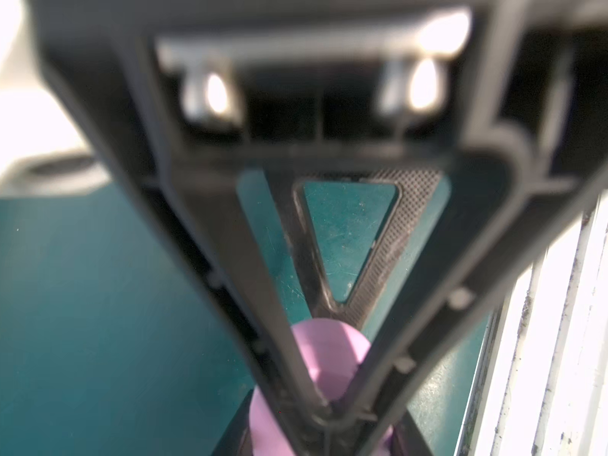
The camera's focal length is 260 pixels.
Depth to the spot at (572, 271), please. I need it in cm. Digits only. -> 21.4
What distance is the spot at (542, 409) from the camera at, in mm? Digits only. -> 198
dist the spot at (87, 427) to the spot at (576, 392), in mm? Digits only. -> 481
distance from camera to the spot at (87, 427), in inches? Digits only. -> 10.6
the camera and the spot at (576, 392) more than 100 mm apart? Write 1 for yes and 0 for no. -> 1
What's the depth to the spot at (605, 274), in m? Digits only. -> 0.209
